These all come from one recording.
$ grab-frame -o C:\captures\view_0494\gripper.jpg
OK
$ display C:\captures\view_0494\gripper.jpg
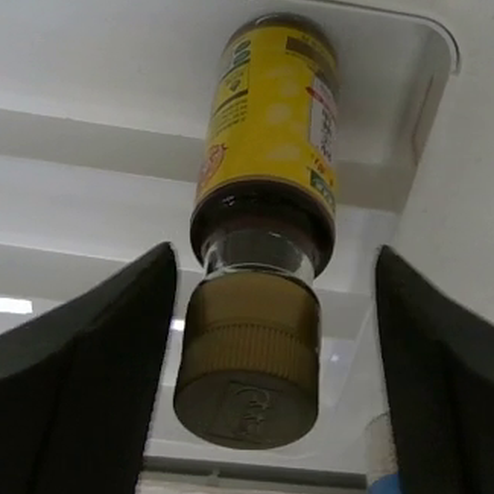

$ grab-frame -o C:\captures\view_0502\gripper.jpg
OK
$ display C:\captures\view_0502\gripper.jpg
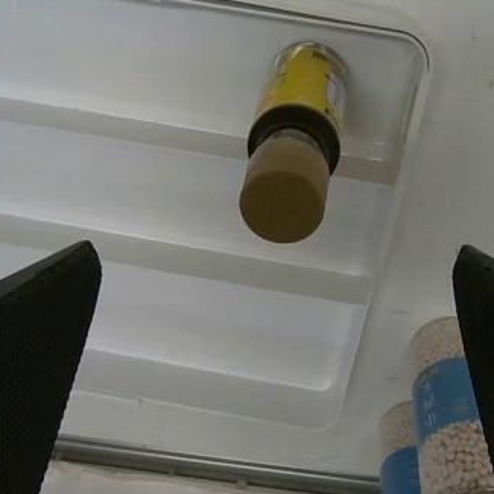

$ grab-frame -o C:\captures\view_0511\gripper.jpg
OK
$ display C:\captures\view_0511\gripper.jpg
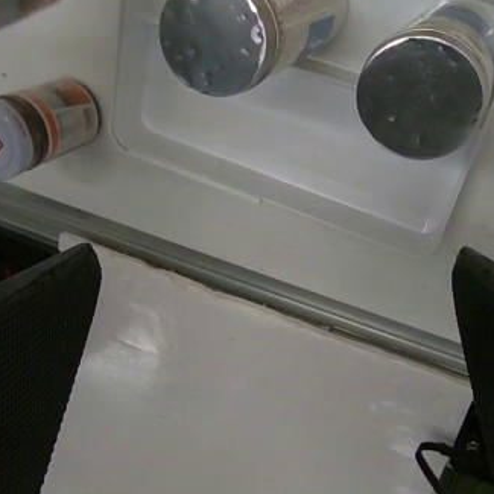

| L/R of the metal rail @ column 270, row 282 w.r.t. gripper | left |
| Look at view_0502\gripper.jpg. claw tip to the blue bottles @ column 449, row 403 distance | 22.0 cm |
